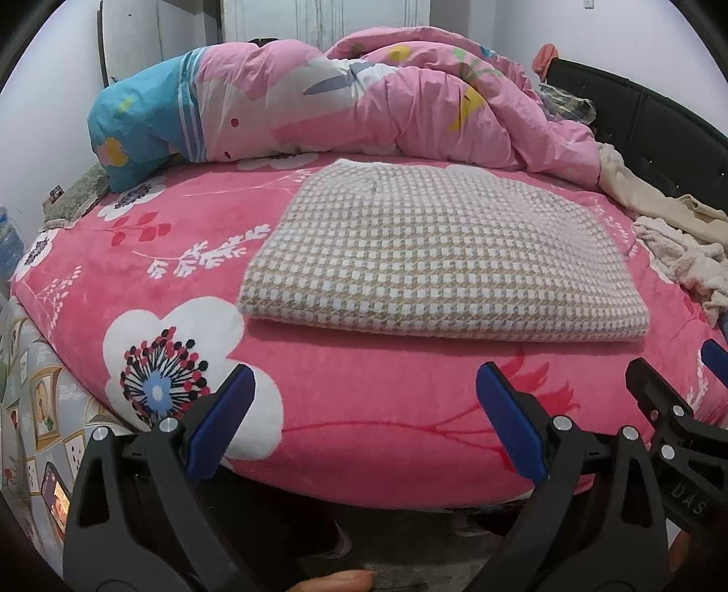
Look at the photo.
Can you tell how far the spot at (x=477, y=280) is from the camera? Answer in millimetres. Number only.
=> 226
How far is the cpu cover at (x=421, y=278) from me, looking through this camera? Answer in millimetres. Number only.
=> no cpu cover in view
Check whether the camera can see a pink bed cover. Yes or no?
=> yes
